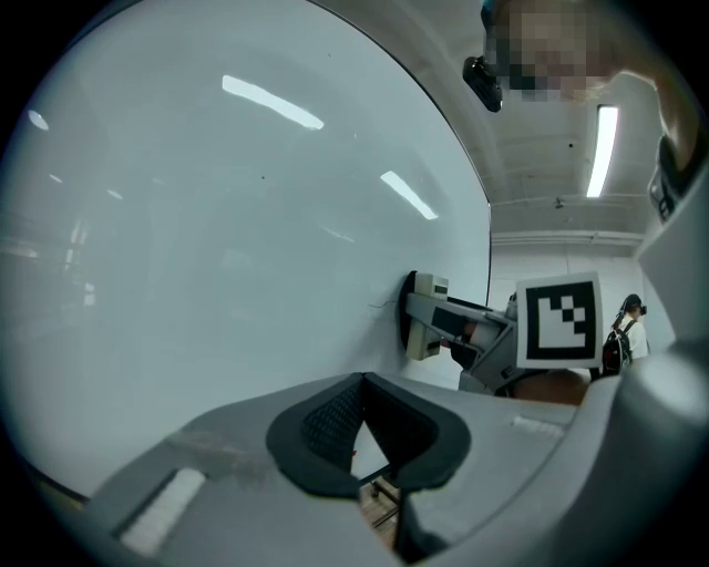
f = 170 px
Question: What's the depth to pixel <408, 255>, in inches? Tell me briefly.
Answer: Pixel <408, 255> appears at a camera distance of 9.0 in.

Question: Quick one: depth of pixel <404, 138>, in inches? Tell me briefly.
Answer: From where the picture was taken, pixel <404, 138> is about 8.9 in away.

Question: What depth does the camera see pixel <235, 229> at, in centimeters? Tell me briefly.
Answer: From the viewpoint of this photo, pixel <235, 229> is 10.6 cm away.

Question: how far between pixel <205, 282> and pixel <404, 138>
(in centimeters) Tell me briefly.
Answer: Pixel <205, 282> and pixel <404, 138> are 33.6 cm apart.

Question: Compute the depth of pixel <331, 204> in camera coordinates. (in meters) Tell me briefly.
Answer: Pixel <331, 204> has a depth from the camera of 0.154 m.

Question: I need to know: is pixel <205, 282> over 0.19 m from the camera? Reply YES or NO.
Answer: NO

